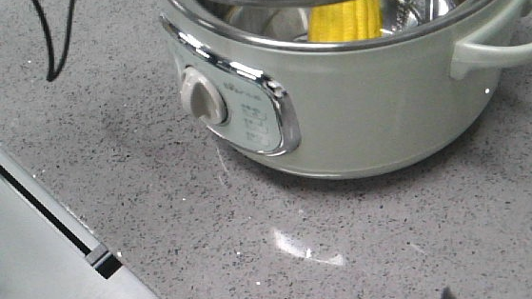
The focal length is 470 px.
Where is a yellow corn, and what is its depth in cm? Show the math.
Position in the image: (354, 19)
Edge pixels: (309, 24), (381, 15)
Apparent size = sqrt((381 - 309)^2 + (24 - 15)^2) = 73 px
Physical size ≈ 5.0 cm
Depth = focal length * physical size / apparent size = 470 * 5.0 / 73 = 32.2 cm
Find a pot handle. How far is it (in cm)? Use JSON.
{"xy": [472, 54], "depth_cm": 25.1}
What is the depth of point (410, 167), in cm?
36.1
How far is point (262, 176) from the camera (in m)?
0.37
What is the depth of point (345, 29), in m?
0.31
